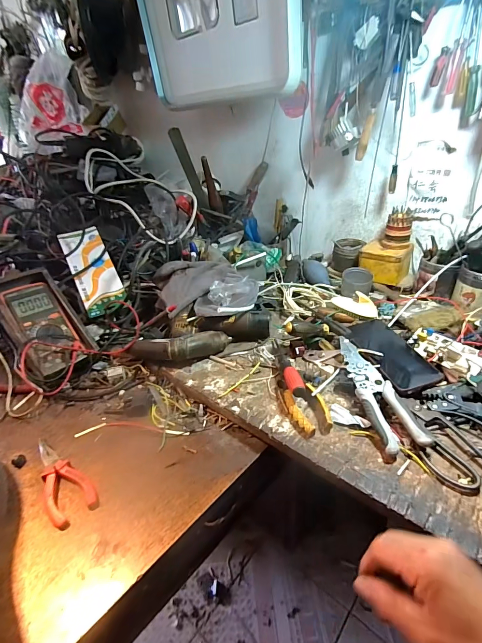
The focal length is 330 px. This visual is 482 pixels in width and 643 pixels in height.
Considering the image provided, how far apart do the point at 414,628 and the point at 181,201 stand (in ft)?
2.860

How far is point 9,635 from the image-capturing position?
319 mm

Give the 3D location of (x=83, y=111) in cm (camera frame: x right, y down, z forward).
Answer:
(-53.0, -70.5, 111.9)

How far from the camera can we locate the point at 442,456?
16.45 inches

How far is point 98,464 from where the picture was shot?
47.5 centimetres

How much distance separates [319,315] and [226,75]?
0.637 metres

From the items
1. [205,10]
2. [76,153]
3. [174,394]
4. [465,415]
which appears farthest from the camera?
[76,153]

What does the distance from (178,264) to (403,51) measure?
1.878 ft

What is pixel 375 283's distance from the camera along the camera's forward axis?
0.748 meters

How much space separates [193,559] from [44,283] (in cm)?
55.4

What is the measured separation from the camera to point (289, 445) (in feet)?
1.473

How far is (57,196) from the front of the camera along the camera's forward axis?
950 millimetres

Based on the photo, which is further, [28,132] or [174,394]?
[28,132]

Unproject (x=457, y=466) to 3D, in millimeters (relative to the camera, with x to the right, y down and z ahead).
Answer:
(264, 176, 405)

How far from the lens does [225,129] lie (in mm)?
983

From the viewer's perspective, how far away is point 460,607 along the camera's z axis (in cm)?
24.0

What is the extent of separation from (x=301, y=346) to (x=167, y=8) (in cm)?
87.5

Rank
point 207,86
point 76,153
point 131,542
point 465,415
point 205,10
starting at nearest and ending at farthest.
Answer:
point 131,542 → point 465,415 → point 205,10 → point 207,86 → point 76,153

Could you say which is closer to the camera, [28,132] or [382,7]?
[382,7]

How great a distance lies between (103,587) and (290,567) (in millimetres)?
905

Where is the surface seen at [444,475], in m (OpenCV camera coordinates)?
(0.241, 0.182, 0.393)

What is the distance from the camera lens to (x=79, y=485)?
0.440 metres
